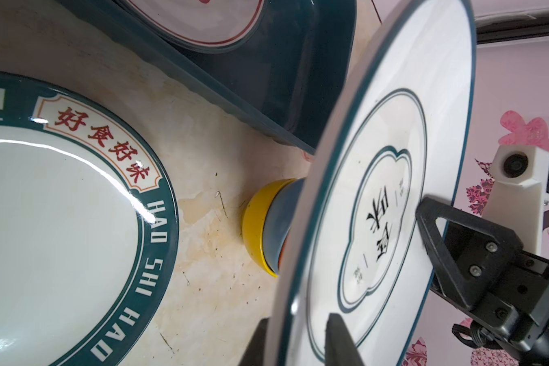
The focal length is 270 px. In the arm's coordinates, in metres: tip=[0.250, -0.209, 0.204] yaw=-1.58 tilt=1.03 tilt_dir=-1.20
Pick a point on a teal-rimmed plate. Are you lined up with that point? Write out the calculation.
Teal-rimmed plate: pixel (40, 212)
Spot straight below the gripper: (74, 236)
Error right in the picture ~ -0.016 m
Error up in the picture ~ 0.019 m
Picture right, in the arm's axes = (cos(yaw), sin(yaw)) = (cos(-1.58), sin(-1.58)) = (-0.009, -1.000)
Picture up, in the arm's axes = (-sin(yaw), cos(yaw)) = (1.000, -0.009)
Move = error right * picture right + error up * picture up = -0.016 * (-0.009, -1.000) + 0.019 * (1.000, -0.009) = (0.019, 0.016) m
Goal = tip + move = (0.250, -0.209) + (0.019, 0.016) = (0.269, -0.193) m
Length of the move = sqrt(0.019**2 + 0.016**2) = 0.025 m
Lined up (within 0.02 m)? 0.025 >= 0.02, so no
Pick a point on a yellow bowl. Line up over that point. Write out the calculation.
Yellow bowl: pixel (254, 215)
Spot straight below the gripper: (74, 236)
Error right in the picture ~ 0.152 m
Error up in the picture ~ -0.017 m (as if seen from straight overhead; perspective puts the point's pixel above the landing spot)
Picture right, in the arm's axes = (cos(yaw), sin(yaw)) = (cos(-1.58), sin(-1.58)) = (-0.009, -1.000)
Picture up, in the arm's axes = (-sin(yaw), cos(yaw)) = (1.000, -0.009)
Move = error right * picture right + error up * picture up = 0.152 * (-0.009, -1.000) + (-0.017) * (1.000, -0.009) = (-0.018, -0.152) m
Goal = tip + move = (0.250, -0.209) + (-0.018, -0.152) = (0.232, -0.361) m
Length of the move = sqrt((-0.018)**2 + (-0.152)**2) = 0.153 m
Lined up already (within 0.02 m)? 0.153 >= 0.02, so no
